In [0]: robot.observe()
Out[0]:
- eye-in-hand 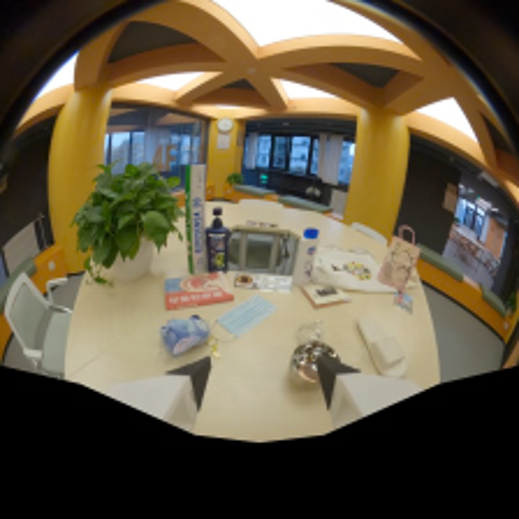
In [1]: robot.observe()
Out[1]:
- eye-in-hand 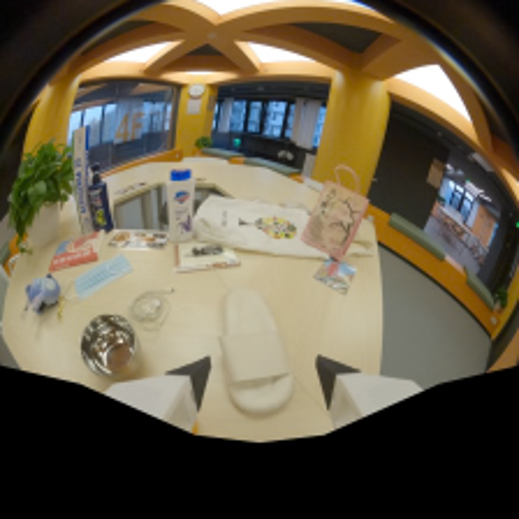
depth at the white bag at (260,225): 67.9 cm
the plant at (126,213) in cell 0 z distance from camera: 44.6 cm
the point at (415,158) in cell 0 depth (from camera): 270.1 cm
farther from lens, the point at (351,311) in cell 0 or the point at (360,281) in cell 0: the point at (360,281) in cell 0
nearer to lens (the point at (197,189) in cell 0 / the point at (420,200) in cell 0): the point at (197,189) in cell 0
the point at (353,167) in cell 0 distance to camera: 249.3 cm
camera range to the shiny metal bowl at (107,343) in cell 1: 22.6 cm
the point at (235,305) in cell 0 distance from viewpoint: 60.2 cm
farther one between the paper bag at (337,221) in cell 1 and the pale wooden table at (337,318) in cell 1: the paper bag
